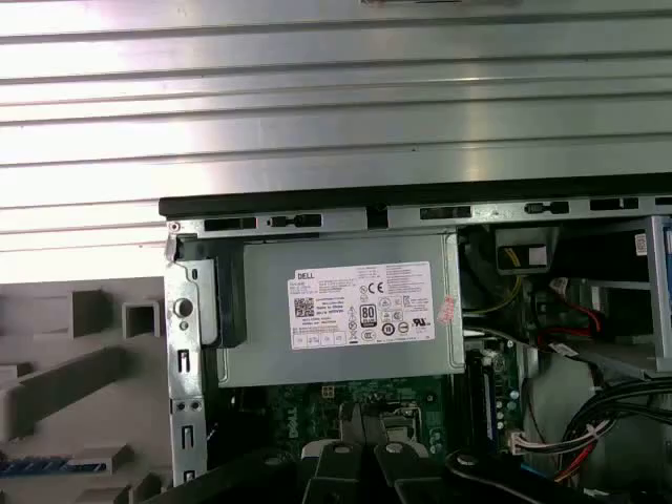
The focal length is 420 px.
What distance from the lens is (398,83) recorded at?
1.267ft

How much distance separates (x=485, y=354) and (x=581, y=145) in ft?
0.713

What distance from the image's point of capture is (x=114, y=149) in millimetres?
379

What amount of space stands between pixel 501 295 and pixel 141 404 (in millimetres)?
338

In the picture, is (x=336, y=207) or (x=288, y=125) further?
(x=288, y=125)

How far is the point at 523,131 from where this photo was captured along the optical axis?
15.26 inches

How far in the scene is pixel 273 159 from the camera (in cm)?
38.2

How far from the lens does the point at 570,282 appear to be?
31.1 centimetres

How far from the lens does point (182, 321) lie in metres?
0.209

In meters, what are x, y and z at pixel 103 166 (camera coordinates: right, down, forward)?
(-0.212, -0.084, 0.379)

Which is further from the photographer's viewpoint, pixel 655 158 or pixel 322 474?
pixel 655 158

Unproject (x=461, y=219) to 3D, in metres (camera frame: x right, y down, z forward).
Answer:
(0.066, -0.020, 0.218)

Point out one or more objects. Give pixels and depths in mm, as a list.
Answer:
- thin blue strip (63, 462): 351 mm

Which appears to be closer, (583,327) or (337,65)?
(583,327)

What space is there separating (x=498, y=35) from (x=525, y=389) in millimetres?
331

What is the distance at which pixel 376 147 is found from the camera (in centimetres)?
38.4

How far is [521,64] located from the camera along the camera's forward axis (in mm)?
390

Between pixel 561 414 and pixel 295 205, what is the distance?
0.330 meters
